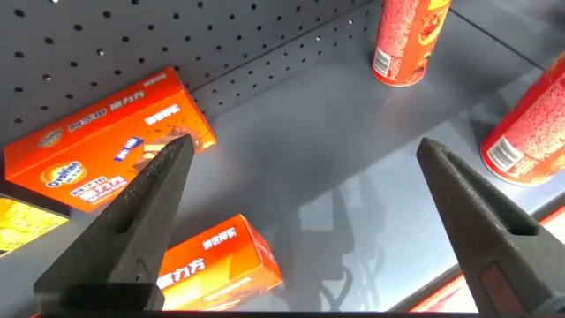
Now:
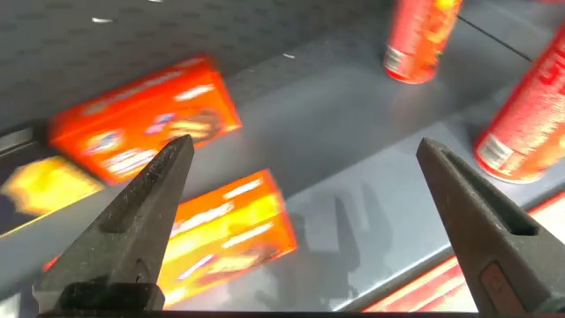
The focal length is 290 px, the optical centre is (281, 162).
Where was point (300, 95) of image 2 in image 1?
[282, 103]
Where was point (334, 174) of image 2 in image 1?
[321, 193]
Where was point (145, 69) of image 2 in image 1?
[106, 88]
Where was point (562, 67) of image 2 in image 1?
out of view
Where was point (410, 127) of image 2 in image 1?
[400, 137]
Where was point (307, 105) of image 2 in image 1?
[290, 114]
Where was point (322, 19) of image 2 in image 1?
[302, 20]
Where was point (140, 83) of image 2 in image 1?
[102, 105]
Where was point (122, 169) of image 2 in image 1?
[94, 196]
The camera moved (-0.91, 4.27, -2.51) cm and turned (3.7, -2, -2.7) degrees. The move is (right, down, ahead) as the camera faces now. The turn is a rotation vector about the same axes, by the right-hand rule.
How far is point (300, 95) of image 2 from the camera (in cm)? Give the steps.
Same point in image 1: (282, 103)
Lens distortion: small
Without the rotation = (282, 103) rotated by (-3.7, 2, 2.7) degrees = (294, 123)
Disparity in y = 123 − 95 = 28 px
Pixels from centre = 123 − 162 = -39 px
Depth = (focal length × move down − pixels from centre × move ahead) / disparity = (290 × 4.27 − (-39) × (-2.51)) / 28 = (1238.3 − 97.89) / 28 = 1140.41 / 28 = 40.7 cm
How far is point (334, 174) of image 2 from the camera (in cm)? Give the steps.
Same point in image 1: (321, 193)
Lens distortion: small
Without the rotation = (321, 193) rotated by (-3.7, 2, 2.7) degrees = (330, 214)
Disparity in y = 214 − 174 = 40 px
Pixels from centre = 214 − 162 = 52 px
Depth = (focal length × move down − pixels from centre × move ahead) / disparity = (290 × 4.27 − 52 × (-2.51)) / 40 = (1238.3 − (-130.52)) / 40 = 1368.82 / 40 = 34.2 cm
